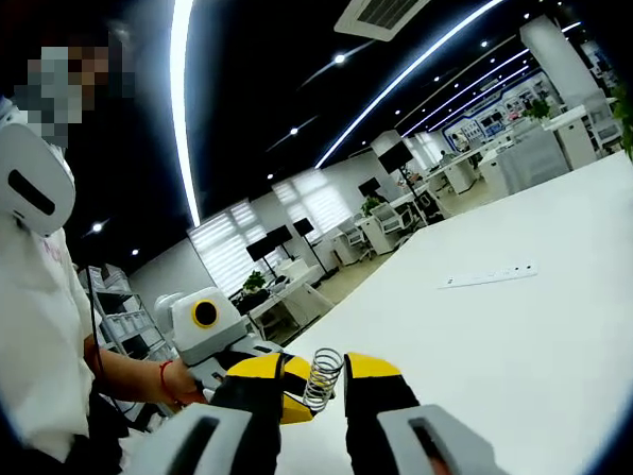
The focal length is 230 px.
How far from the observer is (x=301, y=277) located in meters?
2.331

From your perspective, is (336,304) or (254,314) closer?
(254,314)

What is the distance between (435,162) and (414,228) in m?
3.157

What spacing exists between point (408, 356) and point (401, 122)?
657.1 centimetres

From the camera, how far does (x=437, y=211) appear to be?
3848mm

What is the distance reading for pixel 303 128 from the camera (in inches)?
155.80

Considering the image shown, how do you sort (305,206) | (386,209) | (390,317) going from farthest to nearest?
(305,206) → (386,209) → (390,317)

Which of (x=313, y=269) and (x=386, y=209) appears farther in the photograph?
(x=386, y=209)

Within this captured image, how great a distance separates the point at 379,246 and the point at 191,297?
4053mm

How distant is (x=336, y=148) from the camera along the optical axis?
17.650ft

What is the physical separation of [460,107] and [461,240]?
722.5cm

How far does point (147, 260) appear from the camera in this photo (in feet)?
12.549

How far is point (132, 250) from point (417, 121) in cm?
792.2

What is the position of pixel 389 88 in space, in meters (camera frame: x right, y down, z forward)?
(1.308, -2.710, 3.246)

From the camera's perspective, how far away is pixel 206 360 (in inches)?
6.73

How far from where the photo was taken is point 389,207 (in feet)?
11.882

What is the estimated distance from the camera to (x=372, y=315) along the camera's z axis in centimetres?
63.9

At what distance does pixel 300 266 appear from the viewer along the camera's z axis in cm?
255.6

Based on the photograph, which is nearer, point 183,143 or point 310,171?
point 183,143

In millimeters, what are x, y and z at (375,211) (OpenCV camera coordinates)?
(1037, -456, 3841)

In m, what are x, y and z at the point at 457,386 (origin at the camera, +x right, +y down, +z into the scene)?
(0.210, 0.216, 0.227)

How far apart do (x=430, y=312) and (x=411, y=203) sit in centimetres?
367.1

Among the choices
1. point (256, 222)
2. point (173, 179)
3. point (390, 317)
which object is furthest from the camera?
point (256, 222)
